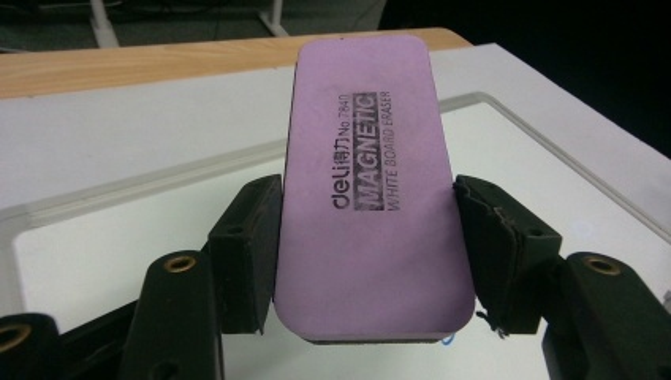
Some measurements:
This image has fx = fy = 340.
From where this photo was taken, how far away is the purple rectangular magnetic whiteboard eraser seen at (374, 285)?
Its depth is about 3.2 inches.

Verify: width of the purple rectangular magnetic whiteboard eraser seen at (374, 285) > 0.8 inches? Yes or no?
yes

